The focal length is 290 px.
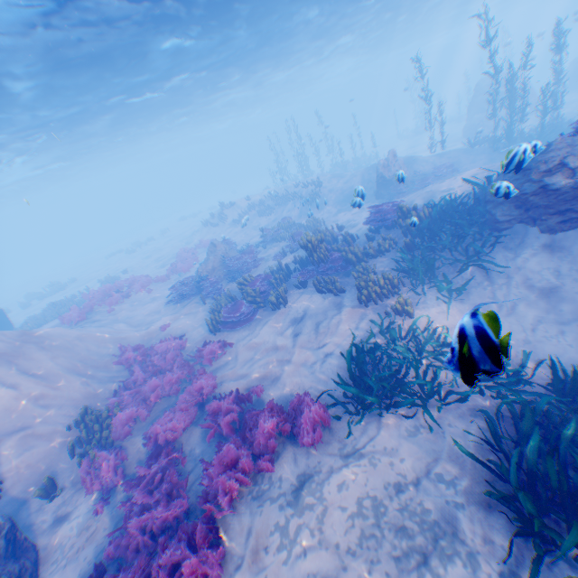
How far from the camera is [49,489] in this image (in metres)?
7.13

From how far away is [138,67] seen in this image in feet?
60.5

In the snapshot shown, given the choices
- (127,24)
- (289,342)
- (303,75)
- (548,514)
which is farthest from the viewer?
(303,75)

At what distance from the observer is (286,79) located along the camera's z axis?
39.3m

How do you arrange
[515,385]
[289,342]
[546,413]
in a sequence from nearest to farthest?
1. [546,413]
2. [515,385]
3. [289,342]

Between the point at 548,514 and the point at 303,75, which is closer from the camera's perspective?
the point at 548,514

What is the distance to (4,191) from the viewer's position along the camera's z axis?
1594 inches

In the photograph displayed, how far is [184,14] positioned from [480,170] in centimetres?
1642

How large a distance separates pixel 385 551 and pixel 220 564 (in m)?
2.46

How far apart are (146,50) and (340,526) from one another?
23103 mm

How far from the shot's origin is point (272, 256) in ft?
58.4

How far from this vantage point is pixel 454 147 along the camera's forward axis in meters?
26.0

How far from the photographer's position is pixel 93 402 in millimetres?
9375

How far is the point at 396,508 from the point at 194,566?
122 inches

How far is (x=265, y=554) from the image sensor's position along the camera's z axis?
439cm

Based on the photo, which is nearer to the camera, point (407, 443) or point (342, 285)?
point (407, 443)

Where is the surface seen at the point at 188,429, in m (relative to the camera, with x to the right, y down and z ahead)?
(-2.75, 3.84, 7.90)

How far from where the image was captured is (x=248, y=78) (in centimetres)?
3131

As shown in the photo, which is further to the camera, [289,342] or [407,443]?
[289,342]

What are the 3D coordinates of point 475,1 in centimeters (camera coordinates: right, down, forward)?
(2402, -3704, 3722)

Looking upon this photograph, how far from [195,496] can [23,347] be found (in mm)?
7959

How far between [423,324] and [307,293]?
4823mm

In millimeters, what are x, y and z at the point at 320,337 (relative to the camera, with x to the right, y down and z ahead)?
(1016, 1575, 9422)
